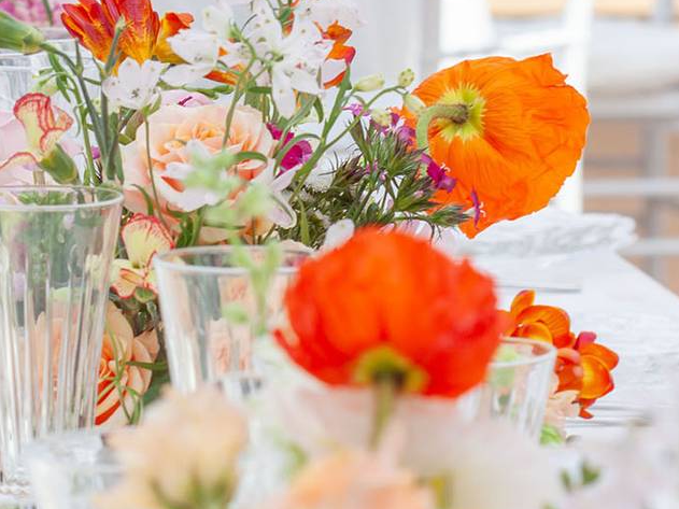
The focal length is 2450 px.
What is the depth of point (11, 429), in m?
1.268
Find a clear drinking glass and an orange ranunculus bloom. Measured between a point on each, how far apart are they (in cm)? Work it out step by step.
Clear drinking glass: at (37, 311), depth ≈ 123.4 cm
Orange ranunculus bloom: at (391, 315), depth ≈ 89.3 cm
Gap in the image plane ≈ 16.4 cm
Depth gap = 123.4 − 89.3 = 34.1 cm
Distance = √(gap in the image plane² + depth gap²) = √(16.4² + 34.1²) = 37.8 cm
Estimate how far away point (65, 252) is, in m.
1.219
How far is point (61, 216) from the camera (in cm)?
120.6
